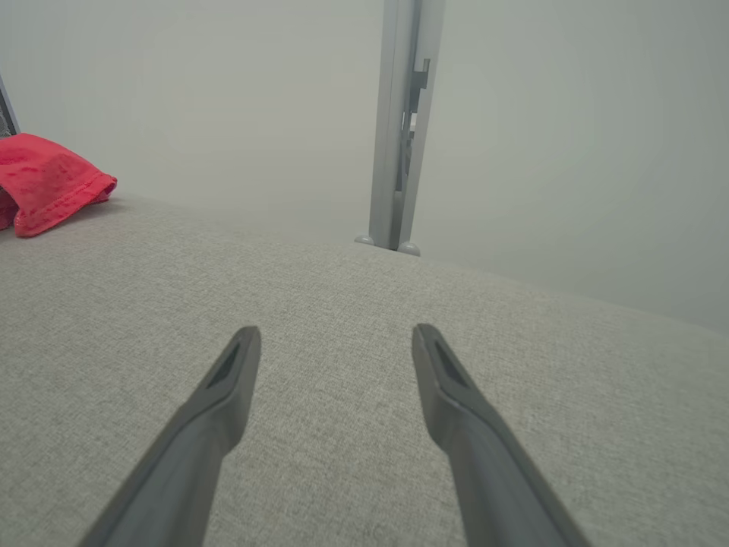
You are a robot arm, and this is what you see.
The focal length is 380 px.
<question>Is it the garment near x=36, y=178 or the grey post near x=403, y=121 that's farther from the camera?</question>
<answer>grey post</answer>
<question>closer to camera: the spot at x=414, y=53 or the spot at x=292, y=398?</question>
<answer>spot at x=292, y=398</answer>
<question>Q: distance between the garment near x=36, y=178 and the spot at x=414, y=53 (inches)? Number only.</question>
<answer>17.5</answer>
<question>Hey, which is nearer the camera, the spot at x=421, y=503 or the spot at x=17, y=210?</question>
<answer>spot at x=421, y=503</answer>
<question>need distance the spot at x=421, y=503 to the grey post near x=403, y=121
Report lengths in inches. Number only.</question>
<answer>19.7</answer>
